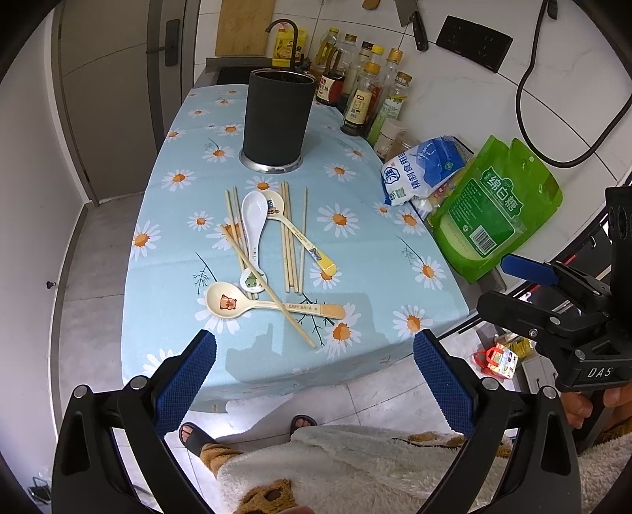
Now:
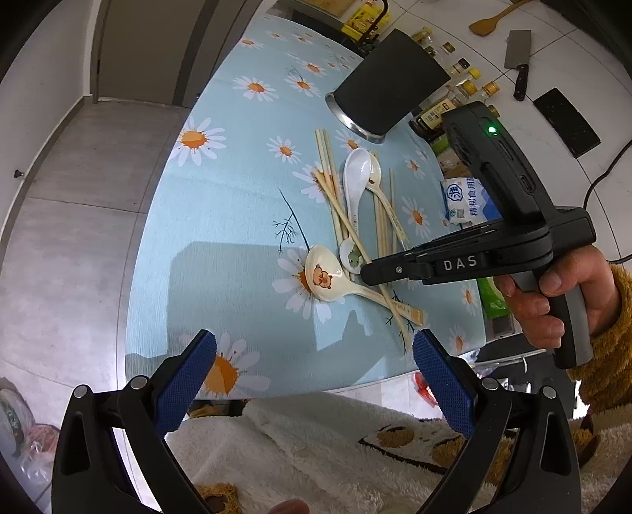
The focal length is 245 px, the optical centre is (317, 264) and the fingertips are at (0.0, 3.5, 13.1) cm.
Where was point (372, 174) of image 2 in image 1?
[276, 205]
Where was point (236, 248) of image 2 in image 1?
[171, 303]
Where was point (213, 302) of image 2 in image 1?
[165, 342]
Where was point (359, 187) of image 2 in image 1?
[258, 224]
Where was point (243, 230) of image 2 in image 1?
[175, 289]
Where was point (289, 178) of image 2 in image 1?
[203, 241]
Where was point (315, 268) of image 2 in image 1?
[221, 297]
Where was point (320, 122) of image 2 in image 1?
[232, 180]
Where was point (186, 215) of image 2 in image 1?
[143, 292]
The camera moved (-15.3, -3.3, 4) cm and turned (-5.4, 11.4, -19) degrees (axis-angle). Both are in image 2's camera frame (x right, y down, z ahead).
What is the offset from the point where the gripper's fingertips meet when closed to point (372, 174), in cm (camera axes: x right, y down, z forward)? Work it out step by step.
Match in image 1: (276, 205)
Lens distortion: small
With the camera's turn undone = (276, 205) rotated by (5.4, -11.4, 19) degrees = (250, 157)
Shift in x = 250 − 372 = -122 px
Pixels from centre = 250 − 317 = -67 px
Depth = (focal length × move right − pixels from centre × move ahead) / shift = (245 × (-15.3) − (-67) × 4) / (-122) = (-3748.5 − (-268)) / (-122) = -3480.5 / (-122) = 28.5 cm
Right of the camera ≈ 6.8 cm
Down from the camera ≈ -11.2 cm
Offset = (right, down, depth) − fingertips = (6.8, -11.2, 28.5) − (0.0, 3.5, 13.1) = (6.8, -14.7, 15.4) cm
Would the fingertips close on that exact spot? no
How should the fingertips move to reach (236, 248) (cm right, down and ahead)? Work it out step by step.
Match in image 1: (171, 303)
Lens distortion: too large to triangulate
Estimated depth ≈ 16.3 cm
Right of the camera ≈ -5.6 cm
Down from the camera ≈ -1.1 cm
Offset = (right, down, depth) − fingertips = (-5.6, -1.1, 16.3) − (0.0, 3.5, 13.1) = (-5.6, -4.6, 3.2) cm
Would the fingertips close on that exact spot? no
